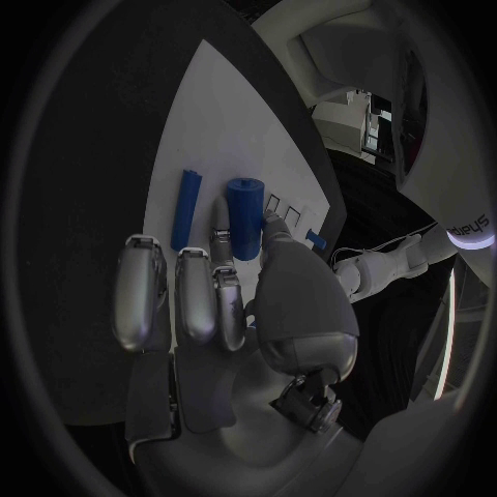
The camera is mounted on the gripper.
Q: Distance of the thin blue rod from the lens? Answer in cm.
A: 9.3
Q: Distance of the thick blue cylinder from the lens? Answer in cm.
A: 11.6
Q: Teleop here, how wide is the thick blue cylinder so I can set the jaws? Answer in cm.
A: 2.9
